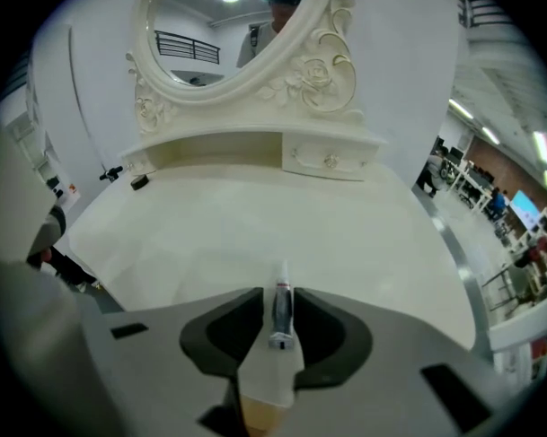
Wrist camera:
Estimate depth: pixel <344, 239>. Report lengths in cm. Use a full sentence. From the lens, pixel <344, 239> is about 14.9cm away.
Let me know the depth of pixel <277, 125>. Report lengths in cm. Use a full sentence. In this image, the depth of pixel <277, 125> is roughly 19.9cm.
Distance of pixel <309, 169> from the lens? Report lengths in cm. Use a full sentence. From the viewpoint of this photo, pixel <309, 169> is 24.0cm away.
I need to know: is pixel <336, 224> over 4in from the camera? Yep.
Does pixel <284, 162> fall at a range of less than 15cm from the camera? Nope.
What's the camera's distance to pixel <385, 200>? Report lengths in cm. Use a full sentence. The range from the camera to pixel <385, 200> is 19.9cm.
